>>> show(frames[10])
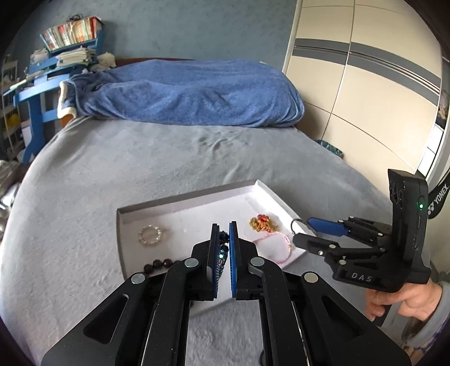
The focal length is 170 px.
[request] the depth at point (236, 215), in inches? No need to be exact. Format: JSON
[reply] {"result_in": 13}
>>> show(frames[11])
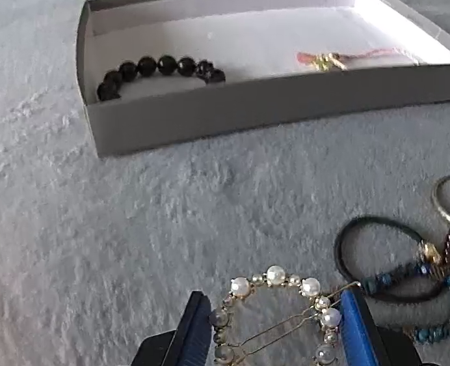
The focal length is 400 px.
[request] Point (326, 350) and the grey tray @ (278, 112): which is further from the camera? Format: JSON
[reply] {"result": "grey tray @ (278, 112)"}
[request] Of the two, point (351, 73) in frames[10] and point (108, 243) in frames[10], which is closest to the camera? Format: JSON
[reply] {"result": "point (108, 243) in frames[10]"}
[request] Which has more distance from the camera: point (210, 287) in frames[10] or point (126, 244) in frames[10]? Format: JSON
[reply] {"result": "point (126, 244) in frames[10]"}
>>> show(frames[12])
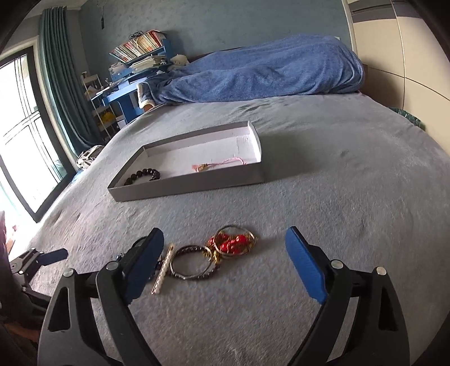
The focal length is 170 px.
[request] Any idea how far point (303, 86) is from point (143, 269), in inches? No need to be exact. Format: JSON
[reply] {"result_in": 37}
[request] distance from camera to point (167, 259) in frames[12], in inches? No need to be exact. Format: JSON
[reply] {"result_in": 7}
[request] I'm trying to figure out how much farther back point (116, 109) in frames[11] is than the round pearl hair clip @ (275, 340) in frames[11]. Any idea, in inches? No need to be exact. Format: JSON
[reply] {"result_in": 2}
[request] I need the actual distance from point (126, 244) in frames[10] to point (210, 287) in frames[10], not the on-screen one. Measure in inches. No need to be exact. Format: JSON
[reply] {"result_in": 8}
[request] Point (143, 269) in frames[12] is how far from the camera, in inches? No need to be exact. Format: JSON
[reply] {"result_in": 3}
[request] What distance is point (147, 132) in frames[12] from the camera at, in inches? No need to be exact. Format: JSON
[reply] {"result_in": 25}
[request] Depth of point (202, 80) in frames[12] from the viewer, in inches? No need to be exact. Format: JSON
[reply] {"result_in": 35}
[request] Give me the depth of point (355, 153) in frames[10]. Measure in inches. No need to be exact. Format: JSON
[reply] {"result_in": 42}
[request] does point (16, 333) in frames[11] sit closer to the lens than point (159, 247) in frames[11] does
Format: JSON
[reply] {"result": true}
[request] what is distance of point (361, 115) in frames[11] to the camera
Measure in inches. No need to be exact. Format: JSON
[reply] {"result_in": 10}
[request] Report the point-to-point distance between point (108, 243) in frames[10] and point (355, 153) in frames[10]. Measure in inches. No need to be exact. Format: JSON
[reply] {"result_in": 60}
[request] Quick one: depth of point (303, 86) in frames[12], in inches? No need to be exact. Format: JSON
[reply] {"result_in": 27}
